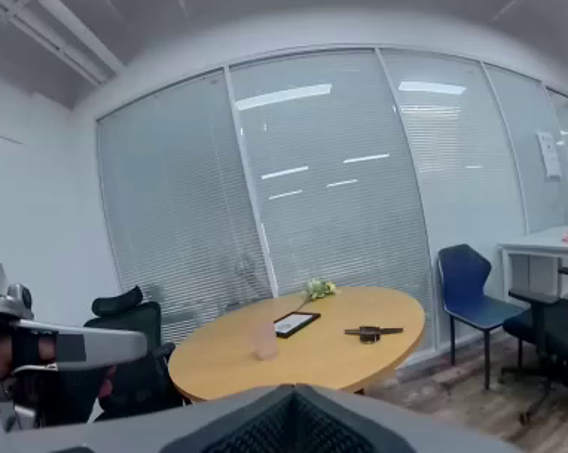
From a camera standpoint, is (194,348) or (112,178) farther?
(112,178)

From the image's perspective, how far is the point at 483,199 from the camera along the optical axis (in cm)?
136.8

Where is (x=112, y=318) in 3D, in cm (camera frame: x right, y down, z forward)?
(-107.6, 52.1, 112.1)

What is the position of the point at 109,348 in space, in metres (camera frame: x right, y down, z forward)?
(-0.130, 0.082, 0.124)

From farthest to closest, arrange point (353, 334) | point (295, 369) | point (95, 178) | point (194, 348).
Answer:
point (95, 178) > point (194, 348) > point (353, 334) > point (295, 369)

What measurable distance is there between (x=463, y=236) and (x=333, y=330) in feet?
4.40

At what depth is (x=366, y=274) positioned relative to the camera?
1.36 m

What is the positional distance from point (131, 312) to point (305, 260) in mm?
1147

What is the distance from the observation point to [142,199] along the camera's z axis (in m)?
1.43

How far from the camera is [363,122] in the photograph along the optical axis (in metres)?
1.44

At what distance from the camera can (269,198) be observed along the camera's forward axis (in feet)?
4.62

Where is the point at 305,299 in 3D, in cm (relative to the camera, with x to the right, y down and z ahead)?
(11.3, 37.8, 112.2)

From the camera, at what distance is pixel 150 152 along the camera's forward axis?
1452 mm

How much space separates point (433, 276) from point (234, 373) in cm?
143.6

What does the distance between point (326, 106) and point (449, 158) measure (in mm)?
938

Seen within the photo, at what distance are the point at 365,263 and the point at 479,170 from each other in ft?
3.88

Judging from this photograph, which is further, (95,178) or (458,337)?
(95,178)

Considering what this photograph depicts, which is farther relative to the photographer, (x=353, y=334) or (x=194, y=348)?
(x=194, y=348)

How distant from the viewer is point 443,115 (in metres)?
1.43

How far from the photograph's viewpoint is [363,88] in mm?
1456

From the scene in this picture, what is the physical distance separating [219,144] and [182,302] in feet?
3.49

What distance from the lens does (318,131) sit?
56.51 inches

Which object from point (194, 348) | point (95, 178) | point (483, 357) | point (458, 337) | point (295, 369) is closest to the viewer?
point (295, 369)
